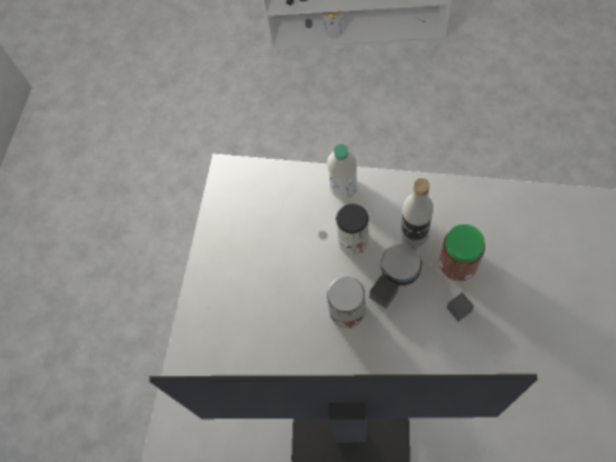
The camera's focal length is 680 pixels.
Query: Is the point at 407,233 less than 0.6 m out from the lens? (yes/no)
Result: No
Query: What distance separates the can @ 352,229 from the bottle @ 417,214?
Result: Taking depth into account, the can @ 352,229 and the bottle @ 417,214 are 0.13 m apart.
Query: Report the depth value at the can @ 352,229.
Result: The can @ 352,229 has a depth from the camera of 1.33 m.
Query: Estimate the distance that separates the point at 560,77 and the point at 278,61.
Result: The Euclidean distance from the point at 560,77 to the point at 278,61 measures 1.18 m.
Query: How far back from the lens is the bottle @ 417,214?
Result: In camera coordinates, the bottle @ 417,214 has a depth of 1.30 m.
